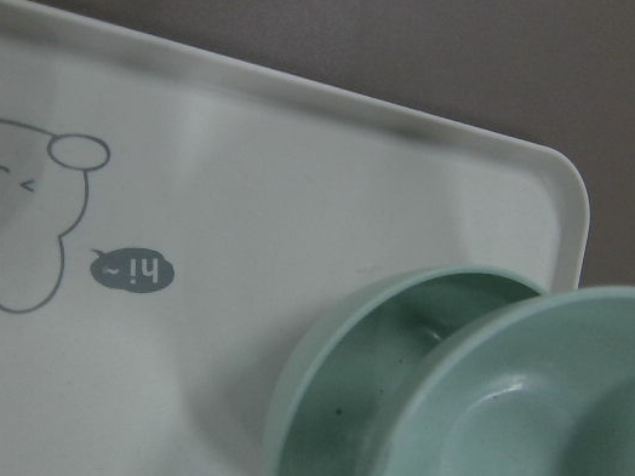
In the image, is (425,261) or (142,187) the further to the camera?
(425,261)

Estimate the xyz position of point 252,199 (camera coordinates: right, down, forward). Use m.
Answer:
(-0.025, -0.015, 0.215)

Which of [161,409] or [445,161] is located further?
[445,161]

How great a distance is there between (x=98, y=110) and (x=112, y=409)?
0.106m

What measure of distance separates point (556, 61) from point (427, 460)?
193mm

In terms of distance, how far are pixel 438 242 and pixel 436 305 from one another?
0.030 metres

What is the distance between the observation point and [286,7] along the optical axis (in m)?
0.214

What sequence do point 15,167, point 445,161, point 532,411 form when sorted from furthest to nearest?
point 445,161
point 532,411
point 15,167

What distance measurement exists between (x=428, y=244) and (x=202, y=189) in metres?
0.102

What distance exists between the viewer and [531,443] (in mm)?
205

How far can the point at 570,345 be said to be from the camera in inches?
7.53

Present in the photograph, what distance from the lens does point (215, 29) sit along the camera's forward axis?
205 millimetres

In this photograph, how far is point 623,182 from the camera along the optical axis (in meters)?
0.294

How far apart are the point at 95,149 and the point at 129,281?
0.155ft

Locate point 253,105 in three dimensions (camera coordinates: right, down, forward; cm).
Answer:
(-2.4, -5.0, 21.1)

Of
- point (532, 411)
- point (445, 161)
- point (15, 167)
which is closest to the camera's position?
point (15, 167)

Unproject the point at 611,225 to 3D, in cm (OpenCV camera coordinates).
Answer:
(15.3, -0.6, 29.4)

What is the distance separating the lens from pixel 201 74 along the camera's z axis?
0.201 metres

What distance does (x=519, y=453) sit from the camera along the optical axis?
20.5 cm

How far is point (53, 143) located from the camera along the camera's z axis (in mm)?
186

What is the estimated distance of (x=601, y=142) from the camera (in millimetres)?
285

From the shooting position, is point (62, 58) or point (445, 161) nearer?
point (62, 58)

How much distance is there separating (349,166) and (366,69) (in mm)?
40
